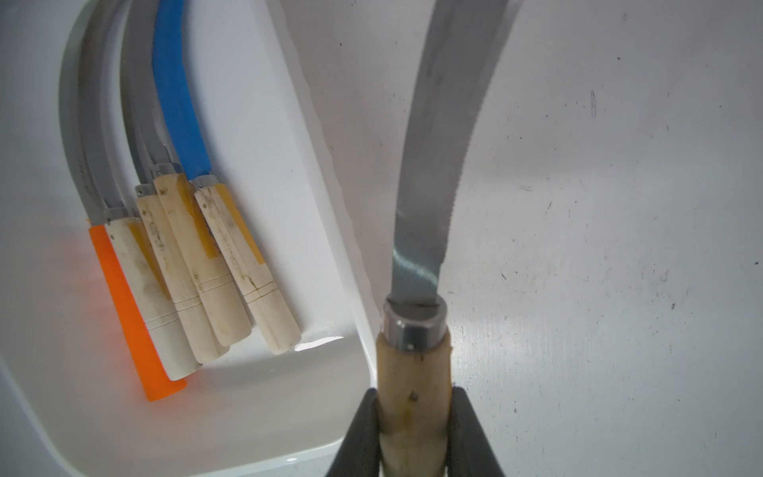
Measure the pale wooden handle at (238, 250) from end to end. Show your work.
Physical size ~ 13.0 cm
Edge pixels: (206, 187), (289, 348)
Size in pixels = sqrt((289 - 206)**2 + (348 - 187)**2) = 181 px
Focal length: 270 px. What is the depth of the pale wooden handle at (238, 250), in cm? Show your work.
Depth = focal length * physical size / size in pixels = 270 * 13.0 / 181 = 19.4 cm
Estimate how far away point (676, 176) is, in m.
0.184
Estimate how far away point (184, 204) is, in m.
0.201
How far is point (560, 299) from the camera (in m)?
0.205
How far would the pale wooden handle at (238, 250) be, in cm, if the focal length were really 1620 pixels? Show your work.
Depth = focal length * physical size / size in pixels = 1620 * 13.0 / 181 = 116.4 cm
